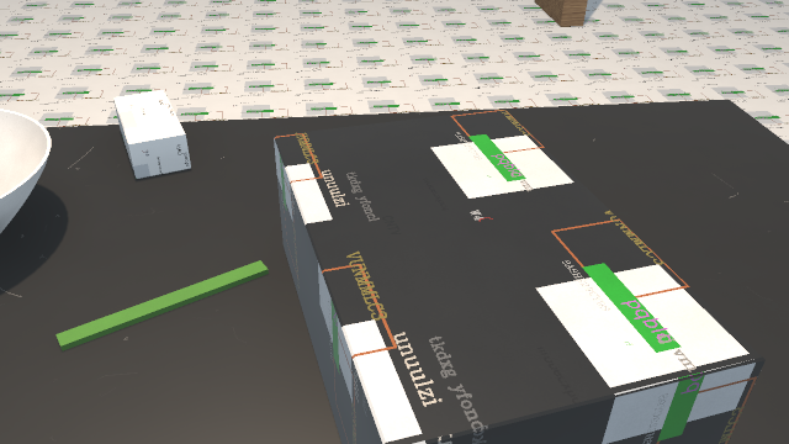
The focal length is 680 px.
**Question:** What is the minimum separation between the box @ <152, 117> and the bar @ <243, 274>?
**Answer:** approximately 12 cm

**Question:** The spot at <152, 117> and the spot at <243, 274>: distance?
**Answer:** approximately 16 cm

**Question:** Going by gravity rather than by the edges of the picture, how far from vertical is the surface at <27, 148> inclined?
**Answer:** approximately 37°

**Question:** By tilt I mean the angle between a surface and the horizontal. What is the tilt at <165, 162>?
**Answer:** approximately 90°

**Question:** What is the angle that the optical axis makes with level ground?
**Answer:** approximately 34°

